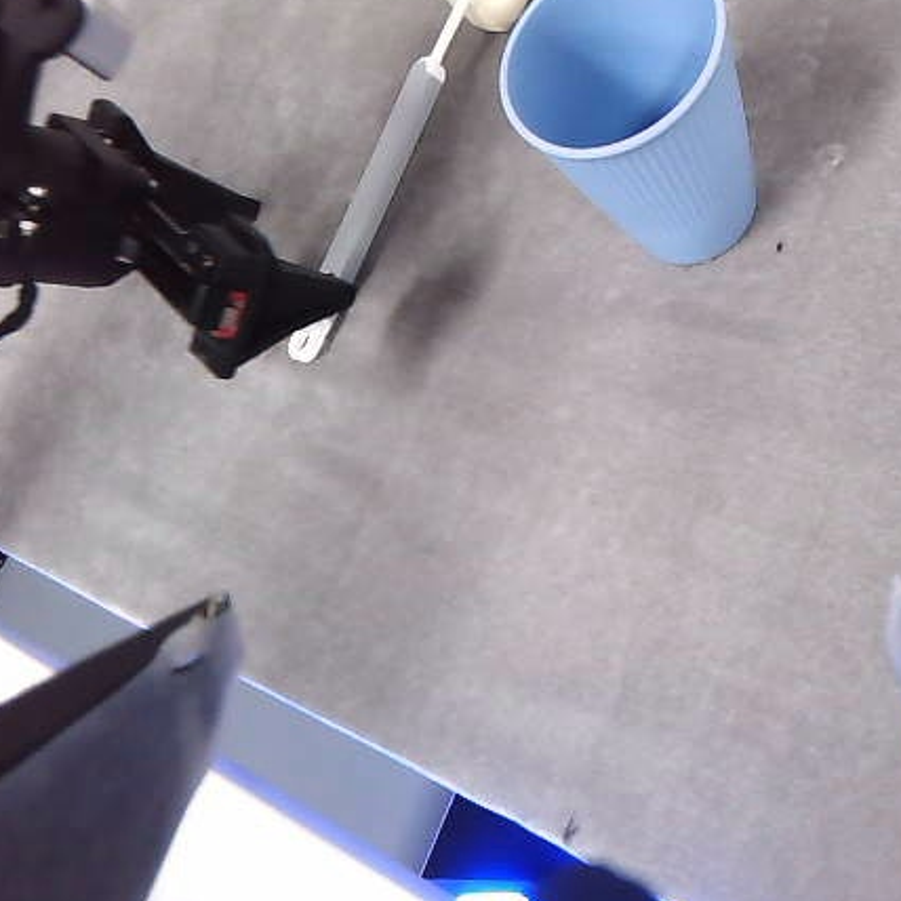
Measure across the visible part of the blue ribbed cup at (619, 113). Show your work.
Physical size ≈ 7.7 cm
Edges: (521, 132), (740, 90)
Size in pixels = √((740 − 521)² + (132 − 90)²) = 223 px
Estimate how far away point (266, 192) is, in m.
0.52
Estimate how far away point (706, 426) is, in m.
0.38
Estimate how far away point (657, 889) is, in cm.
33.9
